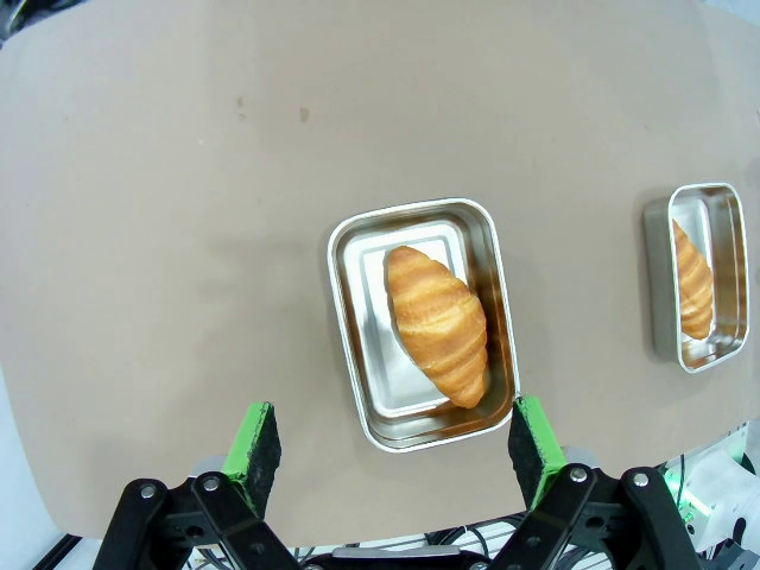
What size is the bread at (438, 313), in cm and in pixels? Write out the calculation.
Actual span ≈ 13.0 cm
Edges: (424, 254), (462, 406)
Span in pixels = √((462 - 424)² + (406 - 254)²) = 157 px
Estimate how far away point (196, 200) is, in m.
0.346
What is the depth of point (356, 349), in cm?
36.3
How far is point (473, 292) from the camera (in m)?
0.360
